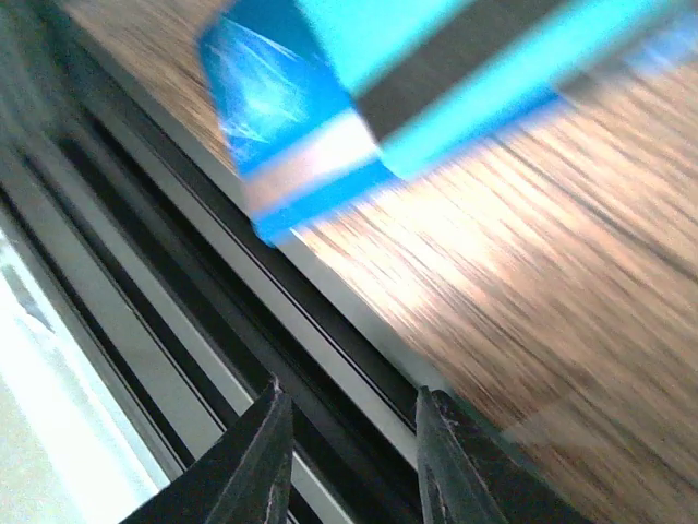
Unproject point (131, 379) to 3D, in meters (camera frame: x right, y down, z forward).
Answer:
(-0.075, 0.041, 0.148)

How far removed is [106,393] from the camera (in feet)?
0.519

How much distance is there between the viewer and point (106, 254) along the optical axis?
143mm

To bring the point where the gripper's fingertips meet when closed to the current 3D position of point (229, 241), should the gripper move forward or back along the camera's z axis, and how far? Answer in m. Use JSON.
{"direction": "forward", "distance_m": 0.021}

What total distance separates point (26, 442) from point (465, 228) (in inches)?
9.72

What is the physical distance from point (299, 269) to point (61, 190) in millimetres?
110

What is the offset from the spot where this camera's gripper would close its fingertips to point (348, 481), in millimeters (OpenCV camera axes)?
(-1, 19, 8)

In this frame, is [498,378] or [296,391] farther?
[296,391]

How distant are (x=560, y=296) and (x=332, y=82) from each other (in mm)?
58

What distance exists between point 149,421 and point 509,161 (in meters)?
0.141

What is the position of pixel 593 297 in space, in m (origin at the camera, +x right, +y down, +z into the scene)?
(0.039, 0.006, 0.066)

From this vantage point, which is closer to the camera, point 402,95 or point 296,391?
point 402,95

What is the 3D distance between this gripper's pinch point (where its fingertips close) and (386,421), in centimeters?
0.9

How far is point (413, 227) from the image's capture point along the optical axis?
0.081 m

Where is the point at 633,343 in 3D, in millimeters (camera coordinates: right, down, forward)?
(44, 12, 64)

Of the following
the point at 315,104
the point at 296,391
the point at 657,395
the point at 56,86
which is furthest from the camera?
the point at 56,86

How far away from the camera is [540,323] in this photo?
0.234 ft

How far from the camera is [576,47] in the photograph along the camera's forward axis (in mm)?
61

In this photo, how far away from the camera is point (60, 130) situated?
151 millimetres

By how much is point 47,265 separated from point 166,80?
10.4 centimetres

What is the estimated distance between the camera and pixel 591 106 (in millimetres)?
62

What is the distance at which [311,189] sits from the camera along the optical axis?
9.2 cm

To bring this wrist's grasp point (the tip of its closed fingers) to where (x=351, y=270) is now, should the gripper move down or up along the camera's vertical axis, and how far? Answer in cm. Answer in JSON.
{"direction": "up", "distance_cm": 3.3}

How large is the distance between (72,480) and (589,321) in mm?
221

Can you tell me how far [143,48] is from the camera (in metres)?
0.116

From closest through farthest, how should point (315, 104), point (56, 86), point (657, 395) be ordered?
point (657, 395), point (315, 104), point (56, 86)
